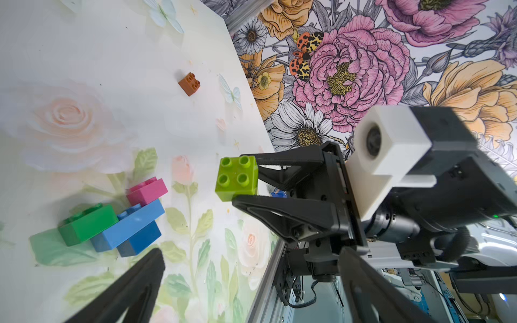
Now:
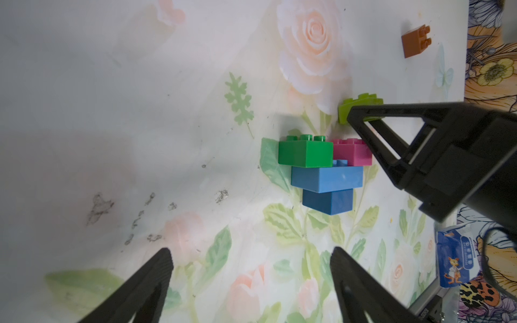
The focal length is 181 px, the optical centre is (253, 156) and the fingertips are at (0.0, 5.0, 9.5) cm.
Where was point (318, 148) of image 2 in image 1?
[88, 220]
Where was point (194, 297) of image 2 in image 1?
out of view
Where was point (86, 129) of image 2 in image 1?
out of view
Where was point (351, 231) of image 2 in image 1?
[190, 242]
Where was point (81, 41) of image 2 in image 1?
out of view
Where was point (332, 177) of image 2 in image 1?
[124, 227]
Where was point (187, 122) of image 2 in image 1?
out of view
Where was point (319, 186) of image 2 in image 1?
[110, 244]
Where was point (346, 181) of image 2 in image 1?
[143, 220]
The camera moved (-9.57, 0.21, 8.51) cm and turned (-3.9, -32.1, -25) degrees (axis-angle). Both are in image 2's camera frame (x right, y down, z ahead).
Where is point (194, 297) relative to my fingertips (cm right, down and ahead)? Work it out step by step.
Same point in image 1: out of view, so can't triangulate
Depth ≈ 12.8 cm
Right of the camera ≈ -4.1 cm
Down from the camera ≈ 9.4 cm
Offset = (right, down, depth) - fingertips = (-4.1, 9.4, 12.8) - (0.0, 5.0, 9.5) = (-4.1, 4.4, 3.3) cm
Between the fingers? no
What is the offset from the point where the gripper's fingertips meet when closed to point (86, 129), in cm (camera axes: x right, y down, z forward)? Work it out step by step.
Same point in image 1: out of view, so can't triangulate
Depth ≈ 9.5 cm
Right of the camera = (x - centre x) × depth / focal length = (86 - 253) × 9.5 / 181 = -8.8 cm
Down from the camera = (y - centre y) × depth / focal length = (129 - 156) × 9.5 / 181 = -1.4 cm
Offset = (right, down, depth) - fingertips = (-8.8, -1.4, 9.5) - (0.0, 5.0, 9.5) = (-8.8, -6.4, 0.0) cm
Between the fingers? no
